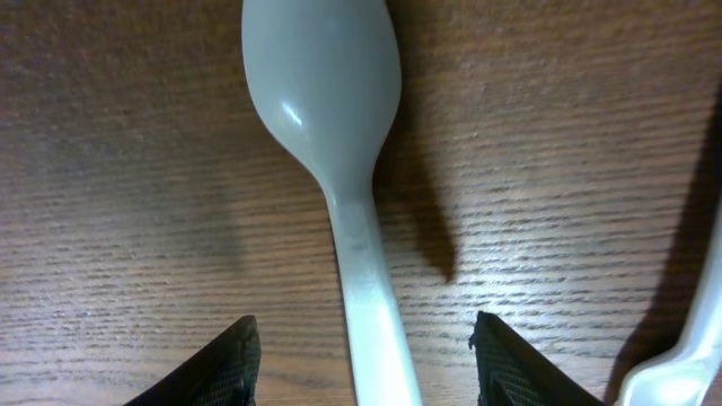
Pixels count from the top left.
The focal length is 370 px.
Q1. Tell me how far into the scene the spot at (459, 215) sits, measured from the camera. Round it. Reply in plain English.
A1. That's 10 centimeters.

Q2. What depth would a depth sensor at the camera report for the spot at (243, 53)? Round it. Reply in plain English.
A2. The spot at (243, 53) sits about 8 centimeters away.

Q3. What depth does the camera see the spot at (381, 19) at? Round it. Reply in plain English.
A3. About 8 centimeters from the camera.

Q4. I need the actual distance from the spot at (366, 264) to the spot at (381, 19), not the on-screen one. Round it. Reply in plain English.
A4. About 6 centimeters.

